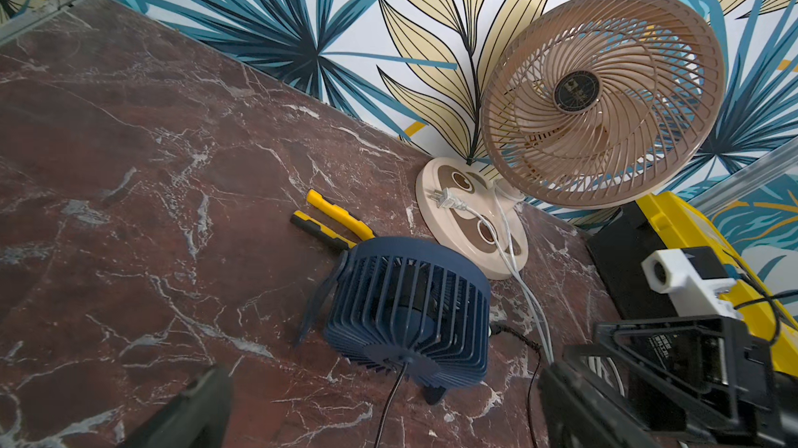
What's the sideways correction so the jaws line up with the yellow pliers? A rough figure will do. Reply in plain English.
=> The lateral move that lines the hand up with the yellow pliers is 58 mm to the left.
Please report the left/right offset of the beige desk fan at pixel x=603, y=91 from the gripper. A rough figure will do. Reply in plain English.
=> Relative to the jaws, the side-to-side position of the beige desk fan is 241 mm to the right.
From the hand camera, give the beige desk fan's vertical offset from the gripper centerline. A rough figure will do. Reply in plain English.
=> Measured in the wrist cam image, the beige desk fan's vertical distance from the end effector's aim line is 23 mm up.
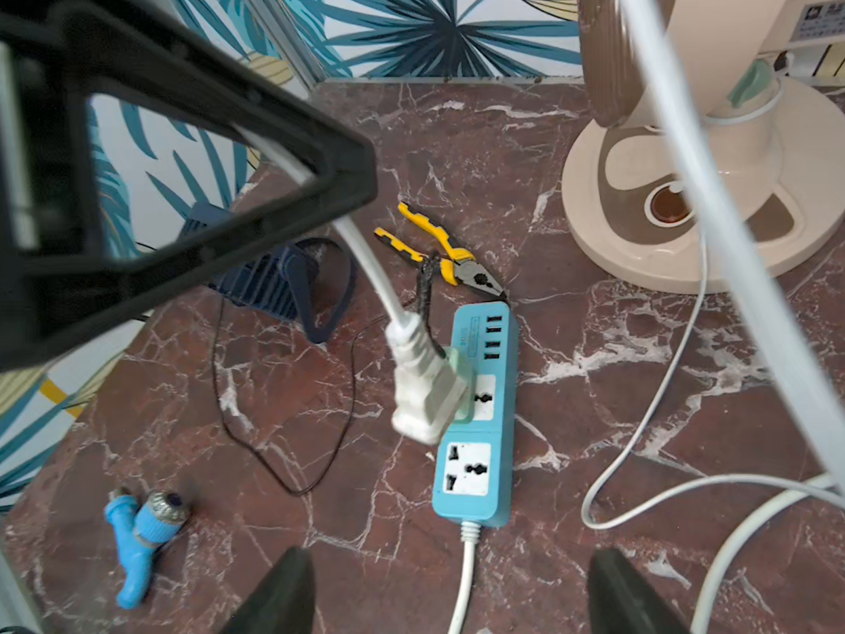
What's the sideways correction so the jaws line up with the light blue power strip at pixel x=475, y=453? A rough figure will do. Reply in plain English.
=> The lateral move that lines the hand up with the light blue power strip is 18 mm to the right.
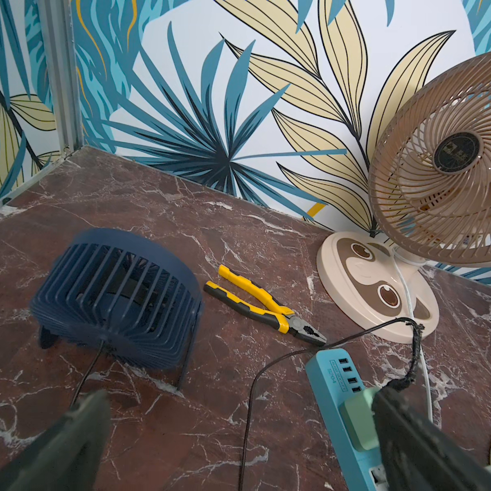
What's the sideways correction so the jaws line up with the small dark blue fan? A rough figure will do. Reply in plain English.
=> The lateral move that lines the hand up with the small dark blue fan is 87 mm to the left.
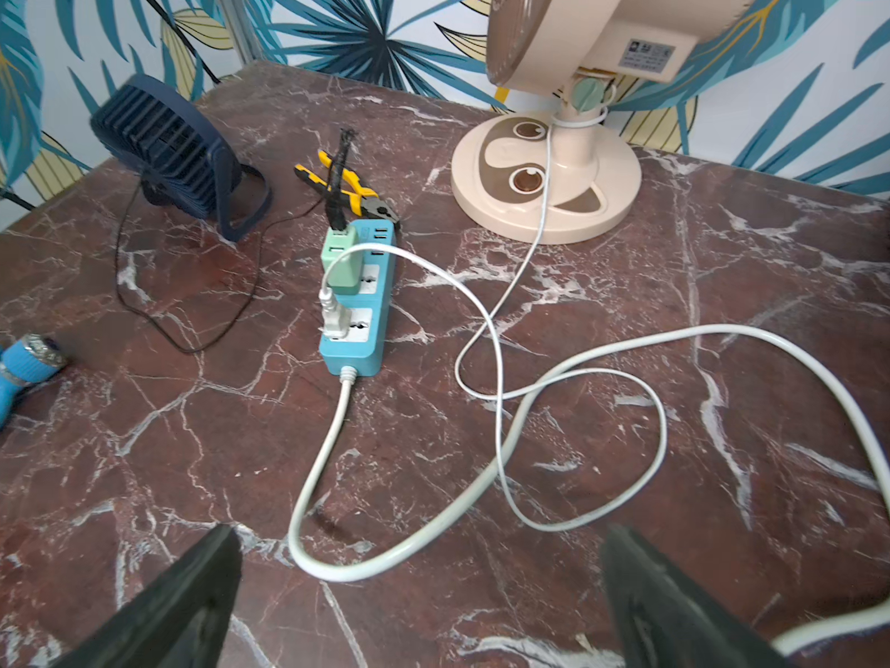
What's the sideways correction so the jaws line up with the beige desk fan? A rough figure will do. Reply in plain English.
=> The lateral move that lines the hand up with the beige desk fan is 101 mm to the right.
